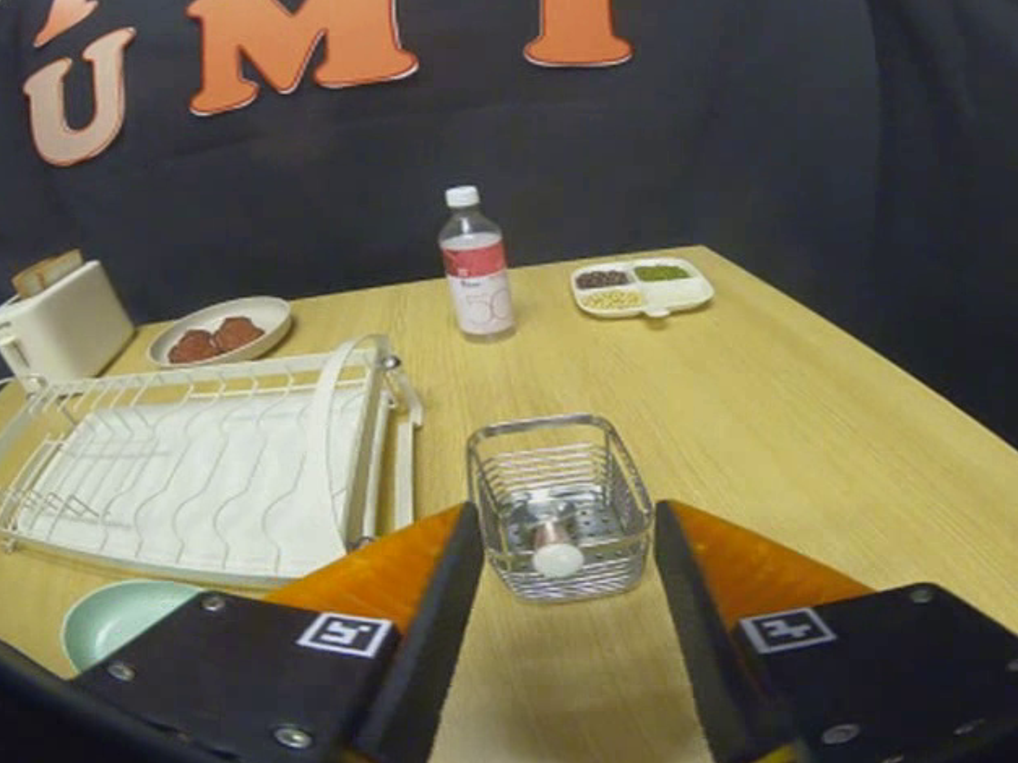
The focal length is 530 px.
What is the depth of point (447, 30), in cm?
56.2
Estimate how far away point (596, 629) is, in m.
0.236
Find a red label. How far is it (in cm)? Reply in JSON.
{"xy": [476, 262], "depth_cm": 47.6}
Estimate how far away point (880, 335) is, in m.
0.859
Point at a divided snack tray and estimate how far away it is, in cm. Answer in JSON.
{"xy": [635, 294], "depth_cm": 57.5}
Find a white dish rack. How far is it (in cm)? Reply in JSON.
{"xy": [172, 473], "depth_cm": 33.9}
